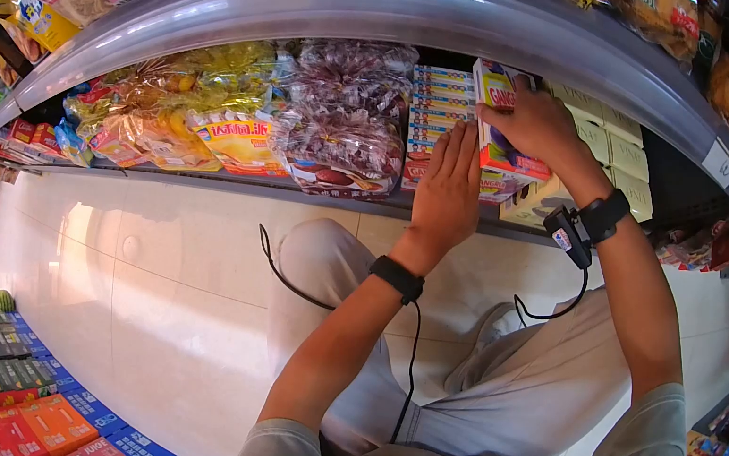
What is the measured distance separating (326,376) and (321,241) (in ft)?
0.688

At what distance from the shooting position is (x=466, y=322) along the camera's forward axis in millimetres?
649

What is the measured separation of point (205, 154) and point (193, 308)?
0.461 metres

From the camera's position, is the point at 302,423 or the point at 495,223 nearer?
the point at 302,423

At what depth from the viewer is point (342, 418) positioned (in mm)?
316

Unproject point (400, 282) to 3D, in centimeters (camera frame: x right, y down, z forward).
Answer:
(3.8, 5.8, 30.6)

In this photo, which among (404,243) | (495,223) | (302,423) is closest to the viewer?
(302,423)

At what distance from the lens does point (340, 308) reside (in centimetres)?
29.4

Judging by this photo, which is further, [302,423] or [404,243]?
[404,243]

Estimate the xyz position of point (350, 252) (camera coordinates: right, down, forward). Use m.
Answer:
(-0.021, 0.036, 0.434)

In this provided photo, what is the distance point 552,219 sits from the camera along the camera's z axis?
261mm

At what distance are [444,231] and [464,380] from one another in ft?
1.308

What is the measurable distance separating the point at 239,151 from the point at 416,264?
0.322 metres

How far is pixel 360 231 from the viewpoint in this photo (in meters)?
0.705

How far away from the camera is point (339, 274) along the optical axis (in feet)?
1.326

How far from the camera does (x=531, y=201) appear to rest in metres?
0.372

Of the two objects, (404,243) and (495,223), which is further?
(495,223)

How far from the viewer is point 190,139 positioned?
0.430 m

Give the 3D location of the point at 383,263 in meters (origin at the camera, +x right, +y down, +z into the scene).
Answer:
(0.022, 0.039, 0.321)

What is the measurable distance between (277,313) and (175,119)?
349 mm

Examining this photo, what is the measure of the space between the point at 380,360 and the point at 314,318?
0.115 meters

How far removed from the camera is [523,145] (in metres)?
0.263

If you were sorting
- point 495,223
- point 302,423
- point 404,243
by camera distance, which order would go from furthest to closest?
point 495,223
point 404,243
point 302,423
